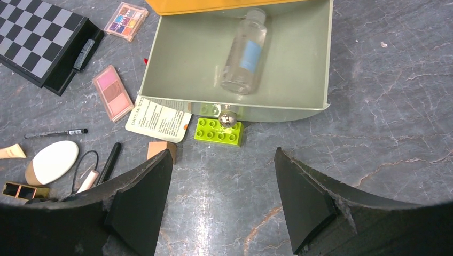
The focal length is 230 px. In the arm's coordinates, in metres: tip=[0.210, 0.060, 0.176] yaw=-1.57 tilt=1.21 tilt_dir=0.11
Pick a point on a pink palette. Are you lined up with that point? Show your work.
Pink palette: at (115, 98)
Spot straight below the gripper: (259, 178)
Gap right in the image ≈ -0.242 m
Gap up in the image ≈ 0.139 m
Image right, in the arm's axes = (cos(yaw), sin(yaw)) = (cos(-1.57), sin(-1.57)) = (0.001, -1.000)
Image up, in the arm's axes = (-sin(yaw), cos(yaw)) = (1.000, 0.001)
Move = gap right × image right + gap up × image up = -0.242 × (0.001, -1.000) + 0.139 × (1.000, 0.001) = (0.139, 0.242) m
Goal = tip + move = (0.210, 0.060) + (0.139, 0.242) = (0.349, 0.302) m
Length of the move = √(0.139² + 0.242²) = 0.279 m
Lined up (within 0.02 m)? 0.279 ≥ 0.02, so no
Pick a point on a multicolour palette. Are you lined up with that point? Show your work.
Multicolour palette: at (129, 16)
Spot straight below the gripper: (259, 178)
Gap right in the image ≈ -0.240 m
Gap up in the image ≈ 0.316 m
Image right, in the arm's axes = (cos(yaw), sin(yaw)) = (cos(-1.57), sin(-1.57)) = (0.001, -1.000)
Image up, in the arm's axes = (-sin(yaw), cos(yaw)) = (1.000, 0.001)
Move = gap right × image right + gap up × image up = -0.240 × (0.001, -1.000) + 0.316 × (1.000, 0.001) = (0.316, 0.240) m
Goal = tip + move = (0.210, 0.060) + (0.316, 0.240) = (0.526, 0.300) m
Length of the move = √(0.316² + 0.240²) = 0.397 m
Lined up (within 0.02 m)? 0.397 ≥ 0.02, so no
